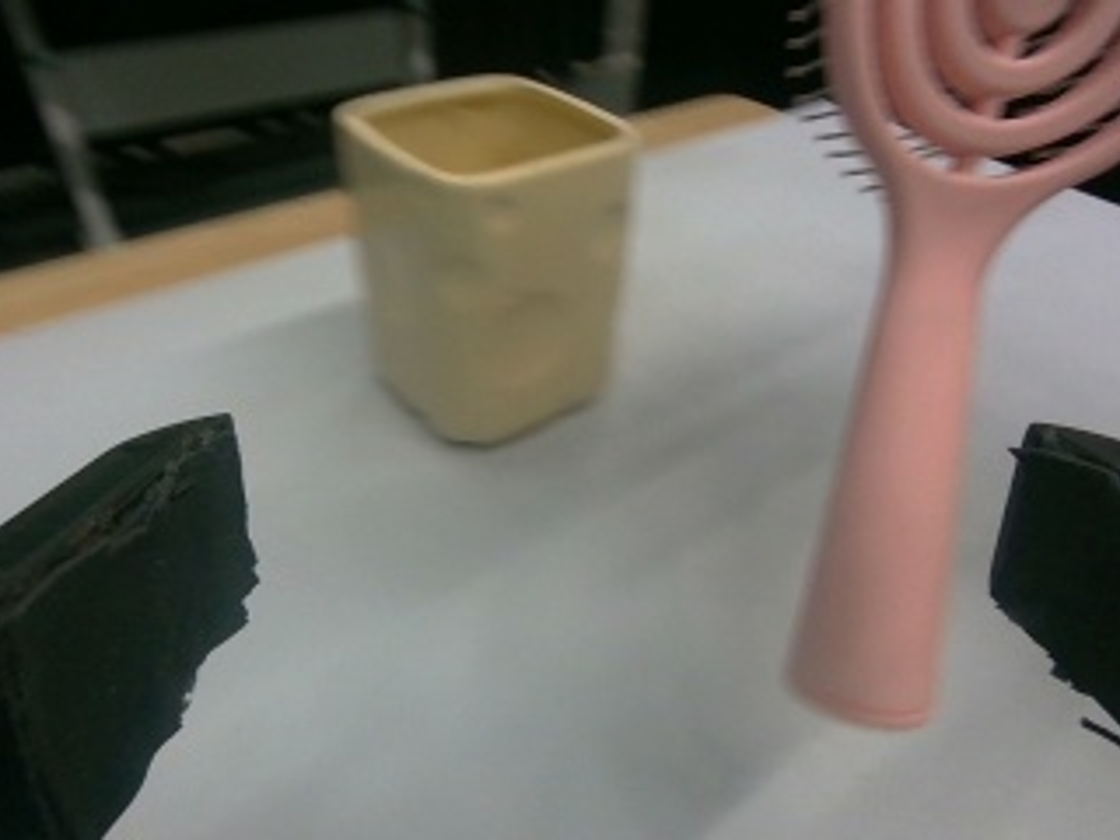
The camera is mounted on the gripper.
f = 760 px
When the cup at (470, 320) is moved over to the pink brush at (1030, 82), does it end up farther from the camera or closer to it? closer
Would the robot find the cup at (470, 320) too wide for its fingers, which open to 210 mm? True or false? False
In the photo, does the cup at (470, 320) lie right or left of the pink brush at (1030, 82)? left
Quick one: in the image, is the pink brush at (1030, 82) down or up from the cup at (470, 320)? up
